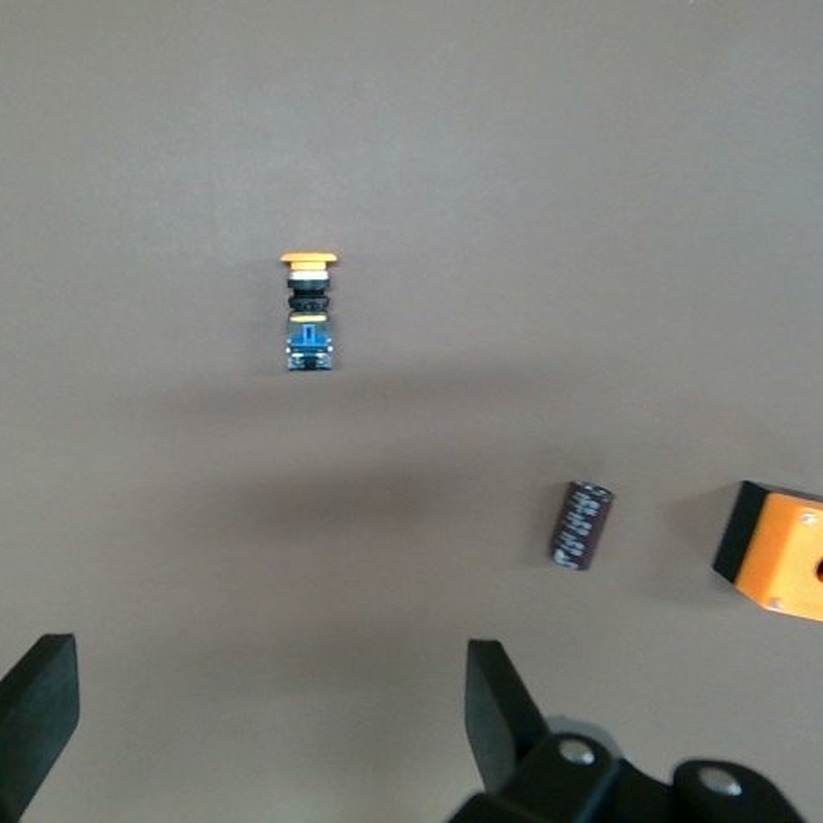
### In a straight line, is the orange block at pixel column 794, row 552 more than 28 cm from where the gripper's fingertips are?
a. No
b. Yes
b. Yes

### If you use the small dark cylinder at pixel column 582, row 525 as a reference, is the orange-capped button at pixel column 309, row 307 on the left or the right in the photo?
a. left
b. right
a. left

### The small dark cylinder at pixel column 582, row 525 stays where it is. Does the orange-capped button at pixel column 309, row 307 need to move up or down in the image to get there?
a. up
b. down
b. down

### Does moving the gripper forward 72 cm result in the fingertips stopping short of the small dark cylinder at pixel column 582, row 525?
a. Yes
b. No
b. No

